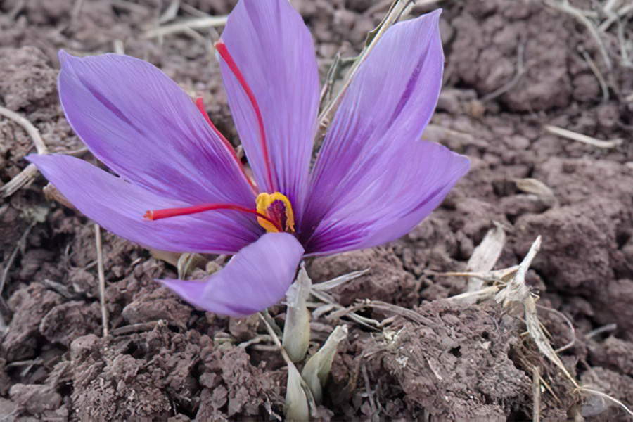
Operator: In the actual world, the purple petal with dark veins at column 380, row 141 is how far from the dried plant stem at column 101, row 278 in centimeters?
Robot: 6.3 centimetres
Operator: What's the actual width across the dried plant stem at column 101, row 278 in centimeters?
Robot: 0.1 centimetres
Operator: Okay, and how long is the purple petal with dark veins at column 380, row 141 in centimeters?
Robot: 4.1 centimetres
